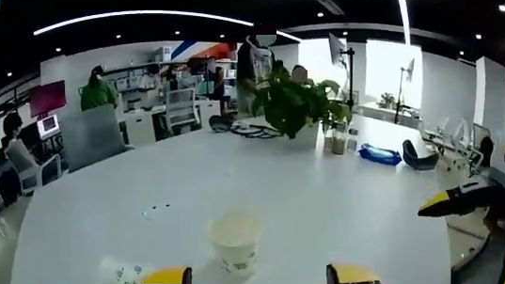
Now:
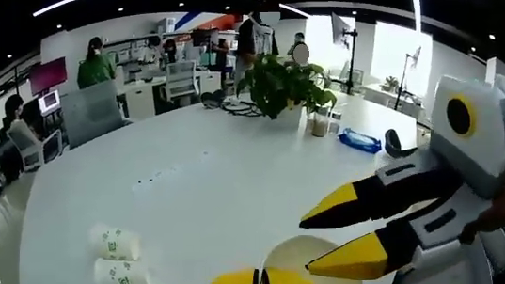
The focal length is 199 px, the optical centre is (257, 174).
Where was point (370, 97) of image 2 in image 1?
[370, 115]
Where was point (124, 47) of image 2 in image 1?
[122, 75]
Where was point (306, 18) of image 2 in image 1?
[298, 43]
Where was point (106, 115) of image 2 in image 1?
[107, 141]
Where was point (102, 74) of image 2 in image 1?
[102, 99]
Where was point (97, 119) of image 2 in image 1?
[97, 146]
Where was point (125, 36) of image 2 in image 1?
[123, 64]
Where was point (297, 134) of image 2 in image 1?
[315, 152]
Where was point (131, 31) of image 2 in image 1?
[128, 60]
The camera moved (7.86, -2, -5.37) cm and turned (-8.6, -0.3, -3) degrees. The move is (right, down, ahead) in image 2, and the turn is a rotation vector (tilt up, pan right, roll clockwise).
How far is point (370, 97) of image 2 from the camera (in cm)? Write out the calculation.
Match in image 1: (370, 115)
Lens distortion: too large to triangulate
Depth by eye: about 293.8 cm
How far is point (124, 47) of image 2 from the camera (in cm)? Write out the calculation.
Match in image 1: (122, 75)
Lens distortion: too large to triangulate
Depth by eye: about 320.1 cm
